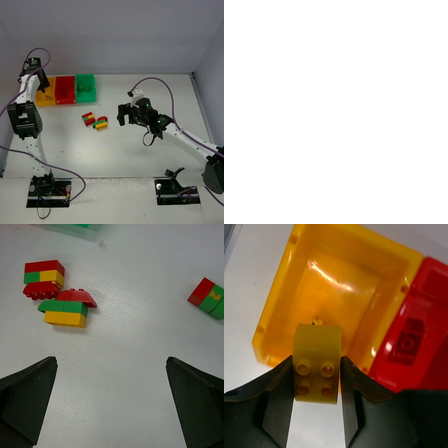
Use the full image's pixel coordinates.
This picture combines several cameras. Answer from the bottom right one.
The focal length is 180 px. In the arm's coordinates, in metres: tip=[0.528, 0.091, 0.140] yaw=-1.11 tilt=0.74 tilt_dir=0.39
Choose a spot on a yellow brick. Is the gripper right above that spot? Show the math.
Yellow brick: at (317, 340)
Spot straight below the gripper: (317, 359)
Gap right in the picture ≈ -0.001 m
Gap up in the picture ≈ 0.019 m
Picture right, in the arm's axes = (cos(yaw), sin(yaw)) = (cos(-1.11), sin(-1.11)) = (0.445, -0.896)
Picture up, in the arm's axes = (-sin(yaw), cos(yaw)) = (0.896, 0.445)
Move = gap right × picture right + gap up × picture up = -0.001 × (0.445, -0.896) + 0.019 × (0.896, 0.445) = (0.017, 0.009) m
Target = tip + move = (0.528, 0.091) + (0.017, 0.009) = (0.545, 0.100) m
Length of the move = √(0.017² + 0.009²) = 0.019 m
Lined up (within 0.02 m)? 0.019 < 0.02, so yes
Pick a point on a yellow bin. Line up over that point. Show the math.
Yellow bin: at (284, 294)
Spot straight below the gripper: (317, 359)
Gap right in the picture ≈ -0.033 m
Gap up in the picture ≈ 0.057 m
Picture right, in the arm's axes = (cos(yaw), sin(yaw)) = (cos(-1.11), sin(-1.11)) = (0.445, -0.896)
Picture up, in the arm's axes = (-sin(yaw), cos(yaw)) = (0.896, 0.445)
Move = gap right × picture right + gap up × picture up = -0.033 × (0.445, -0.896) + 0.057 × (0.896, 0.445) = (0.036, 0.055) m
Target = tip + move = (0.528, 0.091) + (0.036, 0.055) = (0.564, 0.146) m
Length of the move = √(0.036² + 0.055²) = 0.066 m
Lined up already (within 0.02 m)? 0.066 ≥ 0.02, so no
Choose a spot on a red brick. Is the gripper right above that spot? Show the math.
Red brick: at (408, 343)
Spot straight below the gripper: (317, 359)
Gap right in the picture ≈ 0.119 m
Gap up in the picture ≈ -0.002 m
Picture right, in the arm's axes = (cos(yaw), sin(yaw)) = (cos(-1.11), sin(-1.11)) = (0.445, -0.896)
Picture up, in the arm's axes = (-sin(yaw), cos(yaw)) = (0.896, 0.445)
Move = gap right × picture right + gap up × picture up = 0.119 × (0.445, -0.896) + (-0.002) × (0.896, 0.445) = (0.051, -0.108) m
Target = tip + move = (0.528, 0.091) + (0.051, -0.108) = (0.579, -0.017) m
Length of the move = √(0.051² + (-0.108)²) = 0.119 m
Lined up (within 0.02 m)? 0.119 ≥ 0.02, so no
